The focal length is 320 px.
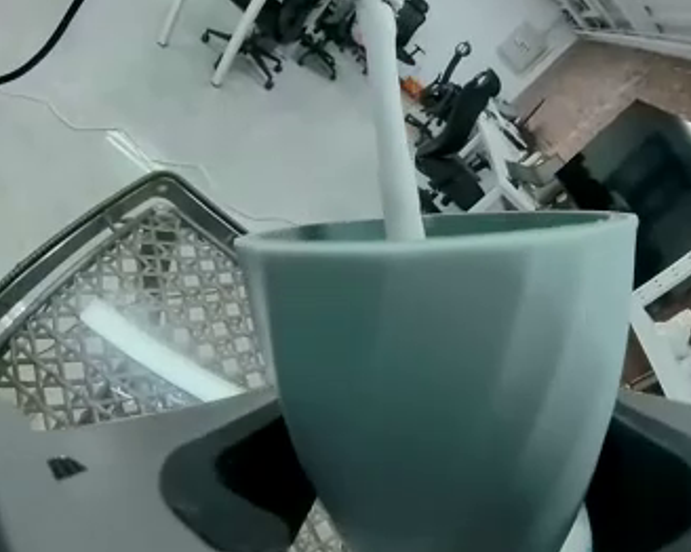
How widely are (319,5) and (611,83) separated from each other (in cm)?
273.6

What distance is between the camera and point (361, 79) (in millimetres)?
3396

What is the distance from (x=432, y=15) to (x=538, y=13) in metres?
1.516

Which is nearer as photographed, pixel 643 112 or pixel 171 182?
pixel 171 182

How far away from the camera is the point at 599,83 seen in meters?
2.113

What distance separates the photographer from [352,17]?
7.725ft

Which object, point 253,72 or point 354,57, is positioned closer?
point 253,72

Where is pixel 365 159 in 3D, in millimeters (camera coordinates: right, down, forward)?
(129, -927, 2458)

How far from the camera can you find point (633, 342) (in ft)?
3.552

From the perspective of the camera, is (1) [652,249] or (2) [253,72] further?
(2) [253,72]

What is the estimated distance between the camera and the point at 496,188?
1.695 metres

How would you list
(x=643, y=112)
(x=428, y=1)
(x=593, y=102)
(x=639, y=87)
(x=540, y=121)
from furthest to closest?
1. (x=428, y=1)
2. (x=540, y=121)
3. (x=593, y=102)
4. (x=639, y=87)
5. (x=643, y=112)

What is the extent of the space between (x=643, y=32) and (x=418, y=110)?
2.910m

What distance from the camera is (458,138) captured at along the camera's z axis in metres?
2.074

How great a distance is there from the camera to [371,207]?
7.106 ft

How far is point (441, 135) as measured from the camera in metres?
2.037

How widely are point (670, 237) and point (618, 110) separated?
1.911 m

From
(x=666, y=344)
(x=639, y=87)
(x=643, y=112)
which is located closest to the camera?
(x=666, y=344)

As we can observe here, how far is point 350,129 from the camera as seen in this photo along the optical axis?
258.8 cm

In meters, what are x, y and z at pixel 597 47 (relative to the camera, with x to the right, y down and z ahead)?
(2.882, -2.793, 2.403)

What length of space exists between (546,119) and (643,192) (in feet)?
8.130

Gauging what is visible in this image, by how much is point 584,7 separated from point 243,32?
4253mm

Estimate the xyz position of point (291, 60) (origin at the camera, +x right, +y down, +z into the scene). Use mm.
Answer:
(-597, -1903, 2586)
